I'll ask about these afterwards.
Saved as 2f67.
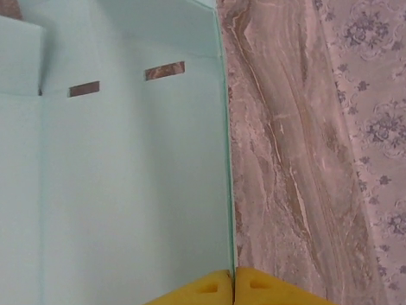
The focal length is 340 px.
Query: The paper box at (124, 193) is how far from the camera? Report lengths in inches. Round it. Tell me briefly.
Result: I'd say 6 inches.
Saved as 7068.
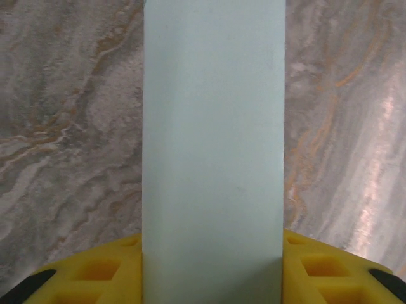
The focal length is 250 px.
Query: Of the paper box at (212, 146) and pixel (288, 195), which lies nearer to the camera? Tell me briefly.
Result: Pretty sure it's the paper box at (212, 146).
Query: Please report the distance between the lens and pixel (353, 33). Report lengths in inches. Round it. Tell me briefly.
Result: Around 6 inches.
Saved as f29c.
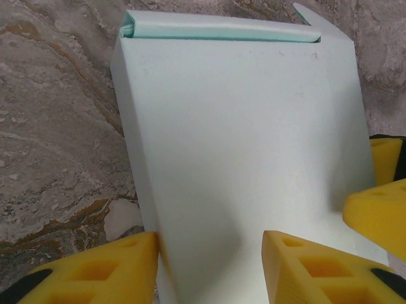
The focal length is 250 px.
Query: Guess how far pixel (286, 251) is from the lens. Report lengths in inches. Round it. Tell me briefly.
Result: Estimated at 3 inches.
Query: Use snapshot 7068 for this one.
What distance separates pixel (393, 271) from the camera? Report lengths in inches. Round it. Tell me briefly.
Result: Close to 6 inches.
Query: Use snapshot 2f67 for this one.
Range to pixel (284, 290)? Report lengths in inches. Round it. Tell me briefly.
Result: Pixel (284, 290) sits about 3 inches away.
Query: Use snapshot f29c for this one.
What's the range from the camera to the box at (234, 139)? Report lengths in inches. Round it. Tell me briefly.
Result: Somewhere near 4 inches.
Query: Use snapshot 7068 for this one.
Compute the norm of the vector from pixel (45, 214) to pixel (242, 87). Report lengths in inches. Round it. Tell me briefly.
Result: Looks like 8 inches.
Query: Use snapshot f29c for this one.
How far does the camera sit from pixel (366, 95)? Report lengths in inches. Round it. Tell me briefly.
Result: Its depth is about 9 inches.
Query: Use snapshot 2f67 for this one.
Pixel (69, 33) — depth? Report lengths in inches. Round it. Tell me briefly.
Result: Around 7 inches.
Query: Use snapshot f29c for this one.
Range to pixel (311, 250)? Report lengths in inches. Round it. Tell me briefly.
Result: About 3 inches.
